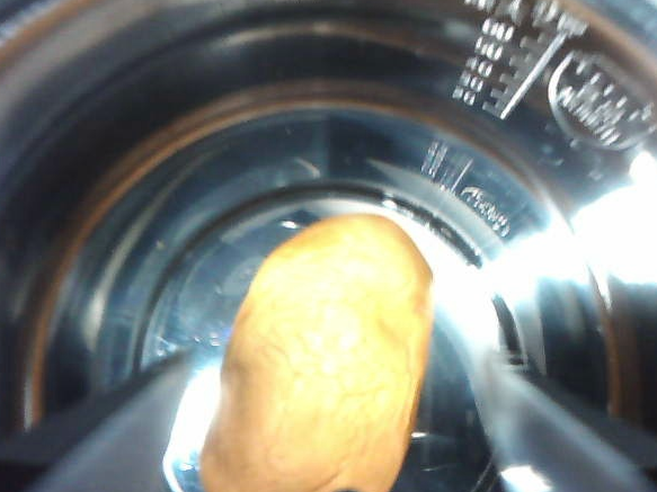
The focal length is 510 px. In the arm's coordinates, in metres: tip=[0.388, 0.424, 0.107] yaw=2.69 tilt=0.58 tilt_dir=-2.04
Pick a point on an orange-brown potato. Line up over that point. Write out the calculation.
Orange-brown potato: pixel (330, 343)
Where the gripper would land: (338, 360)
Error right in the picture ≈ -0.002 m
Error up in the picture ≈ 0.004 m
Picture right, in the arm's axes = (cos(yaw), sin(yaw)) = (cos(2.69), sin(2.69)) = (-0.900, 0.436)
Picture up, in the arm's axes = (-sin(yaw), cos(yaw)) = (-0.436, -0.900)
Move = error right × picture right + error up × picture up = -0.002 × (-0.900, 0.436) + 0.004 × (-0.436, -0.900) = (0.000, -0.004) m
New position = tip + move = (0.388, 0.424) + (0.000, -0.004) = (0.388, 0.420) m
Length of the move = √(0.000² + (-0.004)²) = 0.004 m
Lined up before moving (within 0.02 m)? 0.004 < 0.02, so yes
